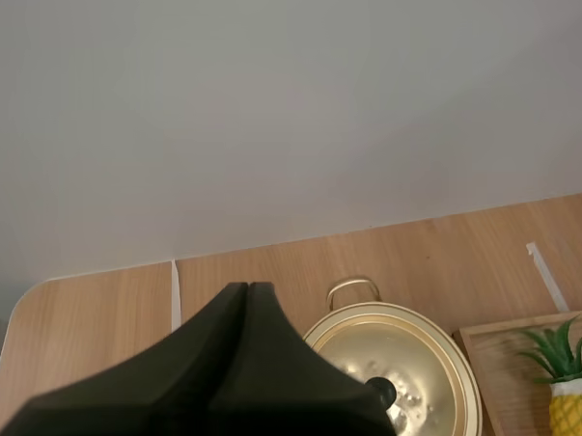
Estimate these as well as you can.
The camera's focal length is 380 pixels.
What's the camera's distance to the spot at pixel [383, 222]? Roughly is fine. about 19 in
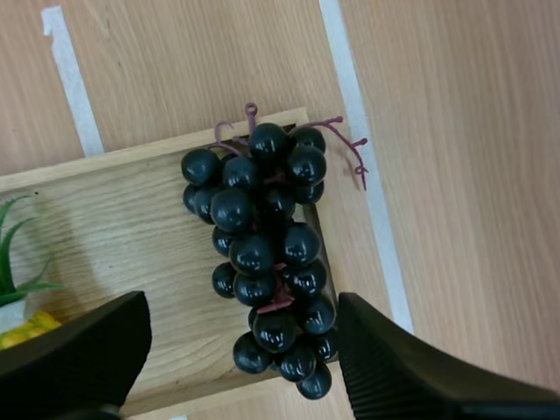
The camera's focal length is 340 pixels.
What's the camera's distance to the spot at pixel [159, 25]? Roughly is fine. about 8 in
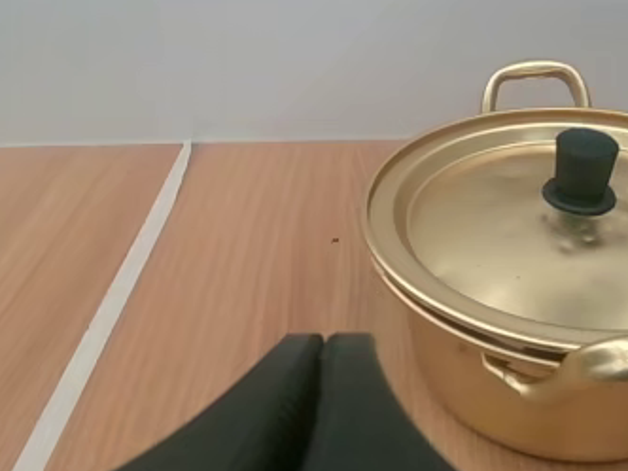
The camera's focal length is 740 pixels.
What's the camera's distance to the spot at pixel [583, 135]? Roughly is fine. about 11 in
